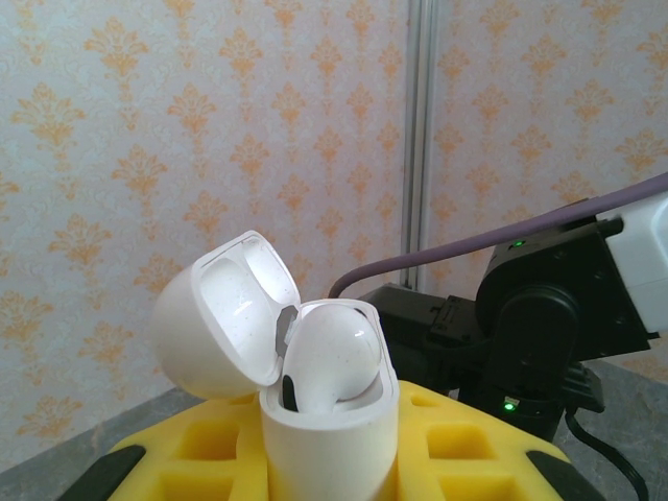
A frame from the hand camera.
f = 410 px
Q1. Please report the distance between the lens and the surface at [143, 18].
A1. That's 41.5cm.

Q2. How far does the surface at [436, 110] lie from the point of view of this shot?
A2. Around 72.1cm.

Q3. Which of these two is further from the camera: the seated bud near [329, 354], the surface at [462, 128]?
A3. Farther: the surface at [462, 128]

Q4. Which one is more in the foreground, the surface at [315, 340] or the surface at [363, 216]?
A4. The surface at [315, 340] is in front.

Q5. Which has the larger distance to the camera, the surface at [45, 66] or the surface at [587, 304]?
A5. The surface at [45, 66] is the more distant one.

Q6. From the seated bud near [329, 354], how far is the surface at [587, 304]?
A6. Roughly 16.3cm.

